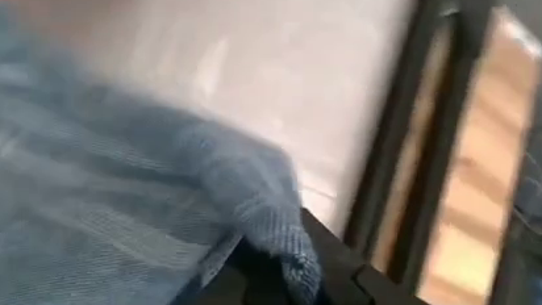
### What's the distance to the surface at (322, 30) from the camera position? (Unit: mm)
That's 311 mm.

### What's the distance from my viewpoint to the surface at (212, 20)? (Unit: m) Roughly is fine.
Looks like 0.26 m.

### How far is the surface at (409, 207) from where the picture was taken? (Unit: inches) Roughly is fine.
I'd say 14 in.

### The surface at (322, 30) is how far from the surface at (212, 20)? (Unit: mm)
It's about 88 mm.

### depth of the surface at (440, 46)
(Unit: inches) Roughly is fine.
Somewhere near 14 in.

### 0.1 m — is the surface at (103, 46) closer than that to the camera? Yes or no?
No.

